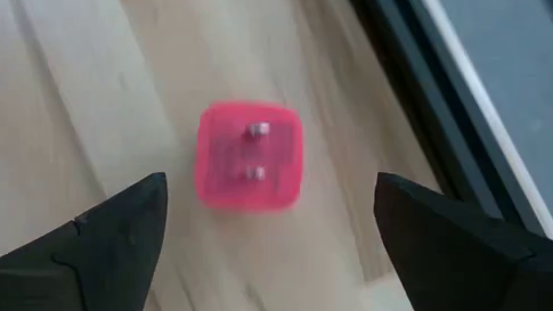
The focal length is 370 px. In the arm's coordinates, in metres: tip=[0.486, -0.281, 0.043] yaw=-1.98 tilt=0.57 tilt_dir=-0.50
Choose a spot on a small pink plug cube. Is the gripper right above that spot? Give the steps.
Small pink plug cube: at (249, 163)
Going straight down, the gripper lands at: (276, 192)
Gap right in the picture: about -0.009 m
Gap up in the picture: about 0.008 m
Picture right, in the arm's axes = (cos(yaw), sin(yaw)) = (cos(-1.98), sin(-1.98)) = (-0.398, -0.917)
Picture up, in the arm's axes = (-sin(yaw), cos(yaw)) = (0.917, -0.398)
Move = gap right * picture right + gap up * picture up = -0.009 * (-0.398, -0.917) + 0.008 * (0.917, -0.398) = (0.011, 0.005) m
New position = tip + move = (0.486, -0.281) + (0.011, 0.005) = (0.497, -0.276) m
Distance to move = sqrt(0.011^2 + 0.005^2) = 0.012 m
Lined up (within 0.02 m)? 0.012 < 0.02, so yes
